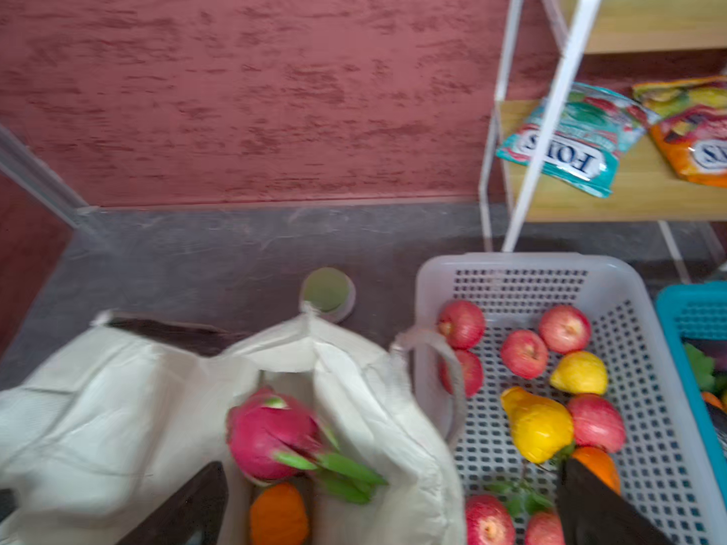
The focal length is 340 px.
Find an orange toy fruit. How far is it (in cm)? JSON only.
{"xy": [278, 510], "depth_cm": 34.5}
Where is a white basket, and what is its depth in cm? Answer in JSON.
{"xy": [514, 285], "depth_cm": 44.4}
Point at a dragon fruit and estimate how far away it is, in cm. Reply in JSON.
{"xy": [274, 429], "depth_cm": 35.1}
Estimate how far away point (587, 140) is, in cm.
37.6
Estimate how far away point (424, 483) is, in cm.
28.8
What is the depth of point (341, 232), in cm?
59.3
